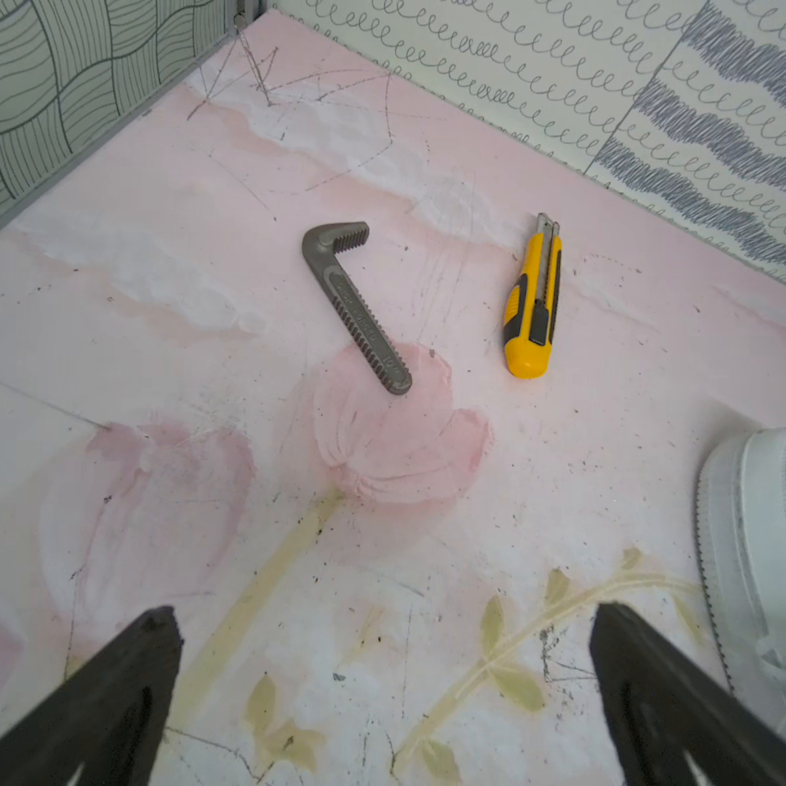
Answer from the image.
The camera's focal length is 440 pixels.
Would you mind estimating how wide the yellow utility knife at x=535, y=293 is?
Looks like 3.5cm.
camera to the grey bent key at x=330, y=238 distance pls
It's about 29.4cm away.
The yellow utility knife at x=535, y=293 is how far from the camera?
Maybe 32.0cm.
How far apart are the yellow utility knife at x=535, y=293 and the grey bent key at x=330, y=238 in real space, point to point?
Somewhere around 15.0cm.
